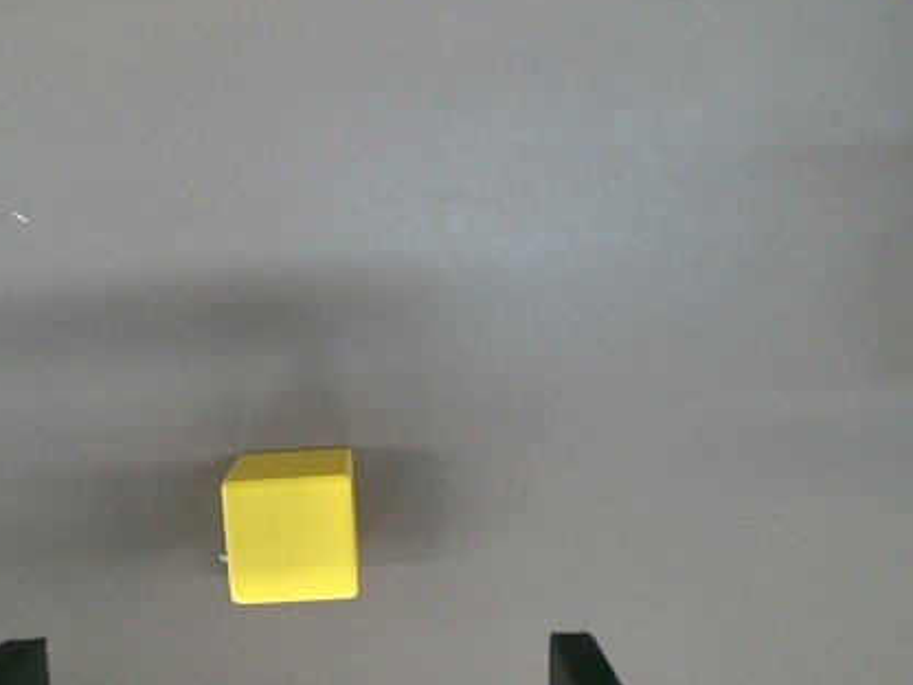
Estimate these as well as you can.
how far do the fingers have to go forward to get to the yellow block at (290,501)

Approximately 156 mm.

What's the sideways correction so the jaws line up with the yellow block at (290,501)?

Left 13 mm.

